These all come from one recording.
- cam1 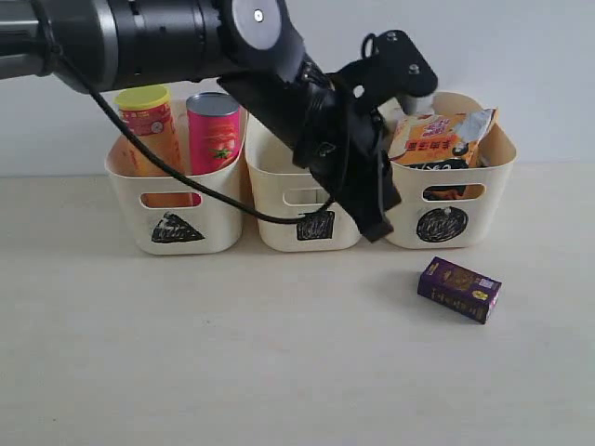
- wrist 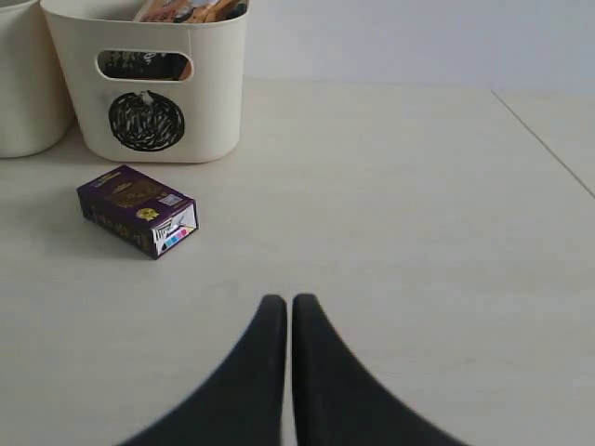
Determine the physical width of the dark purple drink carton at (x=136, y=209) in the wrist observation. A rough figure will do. 2 inches
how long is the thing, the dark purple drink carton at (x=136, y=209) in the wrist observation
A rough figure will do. 4 inches
